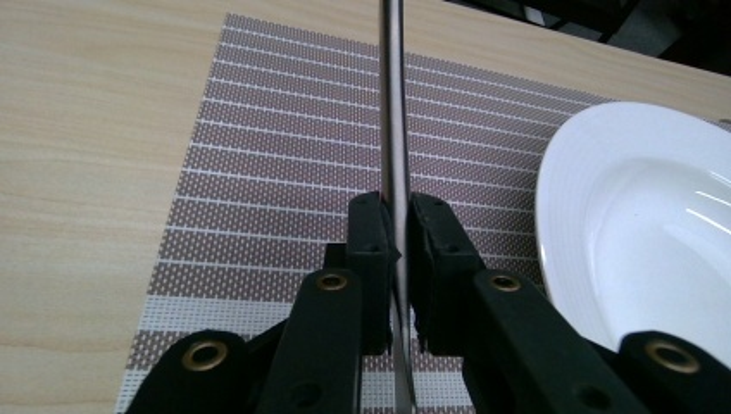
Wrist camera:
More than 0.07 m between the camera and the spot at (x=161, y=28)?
Yes
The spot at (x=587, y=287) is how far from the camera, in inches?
Estimated at 5.3 in.
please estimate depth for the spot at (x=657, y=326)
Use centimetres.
I'd say 16.1 cm.
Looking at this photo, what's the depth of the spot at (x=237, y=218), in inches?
Looks like 5.6 in.
